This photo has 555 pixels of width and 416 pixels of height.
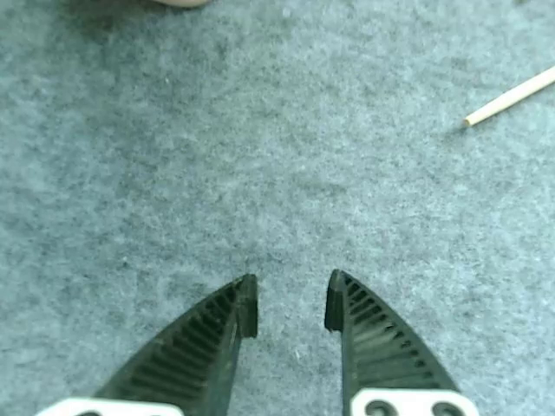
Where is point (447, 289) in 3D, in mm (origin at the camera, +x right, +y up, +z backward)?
(61, -31, -150)

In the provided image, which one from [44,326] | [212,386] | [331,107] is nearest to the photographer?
[212,386]

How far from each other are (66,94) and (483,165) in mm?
162

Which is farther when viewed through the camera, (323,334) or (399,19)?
(399,19)

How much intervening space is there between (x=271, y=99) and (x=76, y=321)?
104 millimetres

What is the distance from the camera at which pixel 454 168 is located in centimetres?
15.7

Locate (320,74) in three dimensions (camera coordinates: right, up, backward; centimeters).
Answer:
(1.3, 5.3, -15.5)

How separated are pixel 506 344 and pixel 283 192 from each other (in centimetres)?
10.3

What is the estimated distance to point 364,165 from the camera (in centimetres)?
15.2

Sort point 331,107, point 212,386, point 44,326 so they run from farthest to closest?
point 331,107 → point 44,326 → point 212,386

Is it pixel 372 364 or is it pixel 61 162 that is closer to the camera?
pixel 372 364

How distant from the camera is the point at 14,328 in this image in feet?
0.418

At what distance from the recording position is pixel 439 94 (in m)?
0.161

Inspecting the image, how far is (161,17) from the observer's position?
0.149 m

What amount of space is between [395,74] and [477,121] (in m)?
0.039

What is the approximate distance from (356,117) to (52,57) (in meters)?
0.115

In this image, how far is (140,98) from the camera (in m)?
0.144

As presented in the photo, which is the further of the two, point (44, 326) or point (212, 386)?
point (44, 326)

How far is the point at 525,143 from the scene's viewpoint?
164 mm

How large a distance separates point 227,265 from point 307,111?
6.6 centimetres

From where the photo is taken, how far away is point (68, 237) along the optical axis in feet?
0.438

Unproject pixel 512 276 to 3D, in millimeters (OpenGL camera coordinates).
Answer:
(88, -26, -154)

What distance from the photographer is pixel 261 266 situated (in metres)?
0.141
